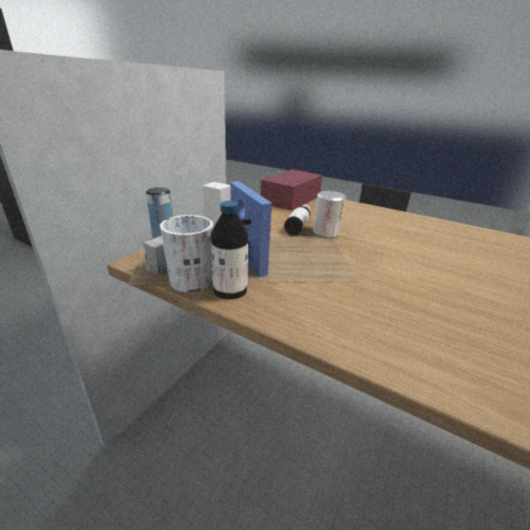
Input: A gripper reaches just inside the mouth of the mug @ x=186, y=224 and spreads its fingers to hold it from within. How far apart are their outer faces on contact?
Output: 8.6 cm.
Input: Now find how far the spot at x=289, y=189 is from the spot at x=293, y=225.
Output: 20.6 cm.
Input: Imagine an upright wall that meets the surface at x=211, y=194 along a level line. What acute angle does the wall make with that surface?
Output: 0°.
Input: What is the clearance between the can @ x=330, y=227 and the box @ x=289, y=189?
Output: 15.2 cm.
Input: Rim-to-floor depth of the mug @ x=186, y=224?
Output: 11.8 cm.
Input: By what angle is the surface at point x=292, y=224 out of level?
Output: 89°.
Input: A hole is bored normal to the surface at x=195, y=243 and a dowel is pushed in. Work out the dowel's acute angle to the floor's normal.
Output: 88°.
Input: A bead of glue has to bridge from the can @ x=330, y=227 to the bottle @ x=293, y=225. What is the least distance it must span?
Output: 2.1 cm.
